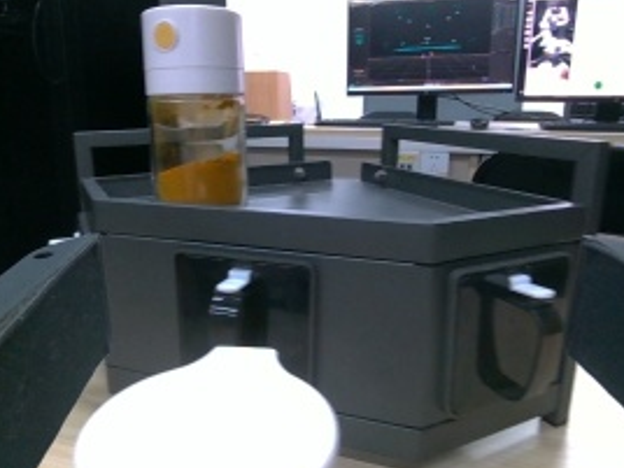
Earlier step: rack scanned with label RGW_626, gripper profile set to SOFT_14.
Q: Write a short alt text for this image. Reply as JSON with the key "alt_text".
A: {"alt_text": "A jar of orange-yellow powder on top of a dark grey rack, with monitors behind it"}
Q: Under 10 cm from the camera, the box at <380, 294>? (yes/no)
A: No.
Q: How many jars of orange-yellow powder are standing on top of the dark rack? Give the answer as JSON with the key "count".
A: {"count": 1}
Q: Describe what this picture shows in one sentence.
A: A glass jar with a white lid and orange-yellow powder inside stands on a dark grey rack that has black handled containers set into it, with computer monitors in the background.
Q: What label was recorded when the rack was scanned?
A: The rack's label was recorded as RGW_626.
